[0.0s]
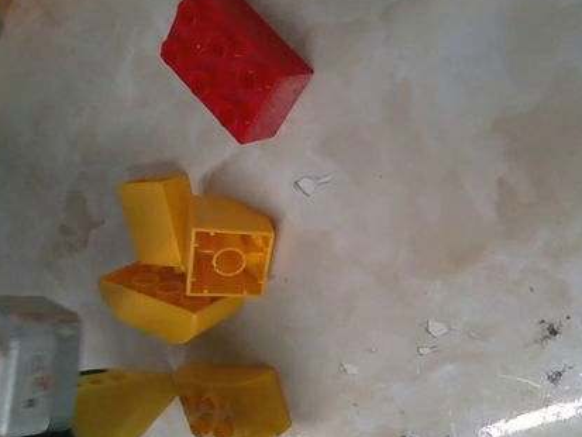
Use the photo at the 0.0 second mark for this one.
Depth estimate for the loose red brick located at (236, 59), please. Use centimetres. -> Close to 18.6 cm.
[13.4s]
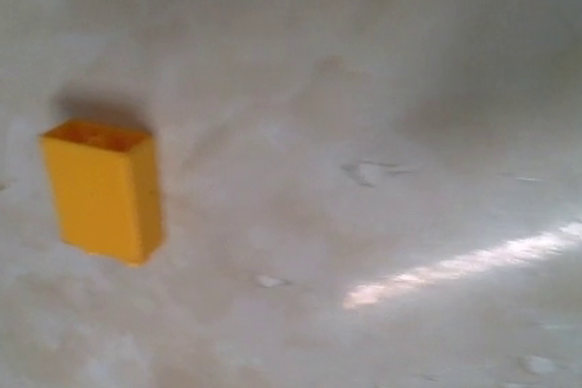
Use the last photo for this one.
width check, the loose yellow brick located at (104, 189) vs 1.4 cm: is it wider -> yes
